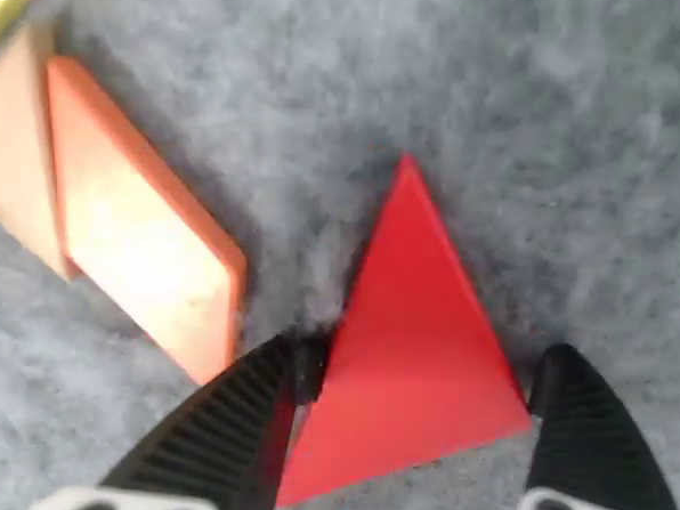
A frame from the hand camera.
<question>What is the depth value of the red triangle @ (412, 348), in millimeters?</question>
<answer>108 millimeters</answer>
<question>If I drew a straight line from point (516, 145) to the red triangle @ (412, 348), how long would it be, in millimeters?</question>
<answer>46 millimeters</answer>
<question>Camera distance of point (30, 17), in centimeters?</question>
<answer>8.9 centimeters</answer>
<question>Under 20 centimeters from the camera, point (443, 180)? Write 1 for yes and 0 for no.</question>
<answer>1</answer>
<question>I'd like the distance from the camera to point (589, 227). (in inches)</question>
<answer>3.8 inches</answer>
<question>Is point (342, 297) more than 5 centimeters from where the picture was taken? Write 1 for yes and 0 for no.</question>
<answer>1</answer>
